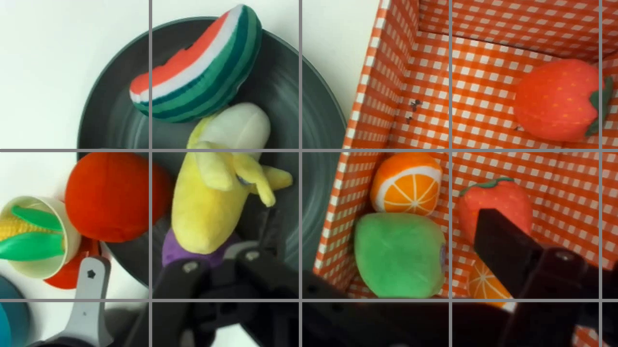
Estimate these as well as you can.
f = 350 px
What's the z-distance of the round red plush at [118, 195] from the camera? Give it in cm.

27.9 cm.

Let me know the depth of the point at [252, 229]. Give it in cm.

33.2 cm.

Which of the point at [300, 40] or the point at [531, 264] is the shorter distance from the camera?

The point at [531, 264].

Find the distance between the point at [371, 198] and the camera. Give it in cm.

27.1 cm.

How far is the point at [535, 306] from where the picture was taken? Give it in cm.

8.4 cm.

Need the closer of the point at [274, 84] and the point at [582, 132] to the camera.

The point at [582, 132].

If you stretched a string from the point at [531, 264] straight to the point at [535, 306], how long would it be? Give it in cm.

4.2 cm.

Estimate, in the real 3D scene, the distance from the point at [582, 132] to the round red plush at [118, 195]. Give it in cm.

33.4 cm.

